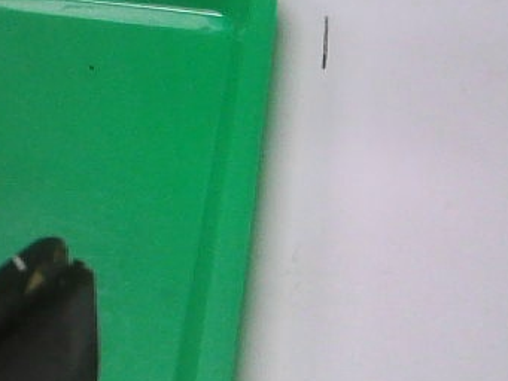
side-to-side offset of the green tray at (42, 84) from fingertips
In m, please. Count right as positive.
-0.143
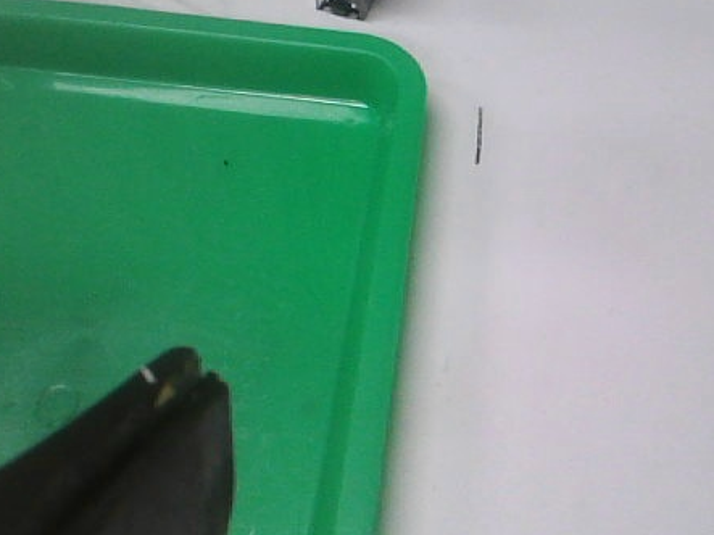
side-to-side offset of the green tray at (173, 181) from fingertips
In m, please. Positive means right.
-0.143
